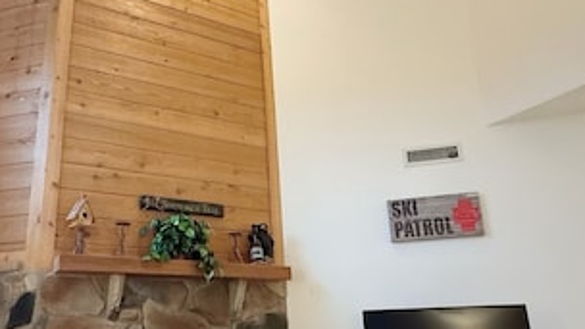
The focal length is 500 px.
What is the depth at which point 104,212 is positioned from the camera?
118 inches

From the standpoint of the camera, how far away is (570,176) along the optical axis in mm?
3505

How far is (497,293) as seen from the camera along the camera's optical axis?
3.36 m

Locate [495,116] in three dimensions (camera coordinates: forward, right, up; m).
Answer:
(3.68, 1.37, 0.31)

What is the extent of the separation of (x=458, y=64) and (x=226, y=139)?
179 centimetres

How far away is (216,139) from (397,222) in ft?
4.67

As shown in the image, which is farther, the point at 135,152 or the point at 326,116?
the point at 326,116

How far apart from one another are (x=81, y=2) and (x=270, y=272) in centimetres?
227

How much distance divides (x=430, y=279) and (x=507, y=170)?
91 cm

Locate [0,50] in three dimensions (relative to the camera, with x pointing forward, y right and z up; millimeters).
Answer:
(3339, -2074, 801)

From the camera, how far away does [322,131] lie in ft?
13.0

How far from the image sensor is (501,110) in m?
3.65

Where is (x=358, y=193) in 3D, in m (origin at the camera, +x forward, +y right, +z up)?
(3.75, 0.46, -0.23)

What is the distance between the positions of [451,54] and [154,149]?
2.29 metres

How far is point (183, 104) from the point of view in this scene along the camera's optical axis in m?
3.60

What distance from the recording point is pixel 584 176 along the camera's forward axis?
137 inches

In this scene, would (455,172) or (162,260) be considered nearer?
(162,260)

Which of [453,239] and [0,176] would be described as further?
[453,239]

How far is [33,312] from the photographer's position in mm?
2551

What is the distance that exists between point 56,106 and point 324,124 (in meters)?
1.98

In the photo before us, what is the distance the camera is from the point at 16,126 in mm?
3062
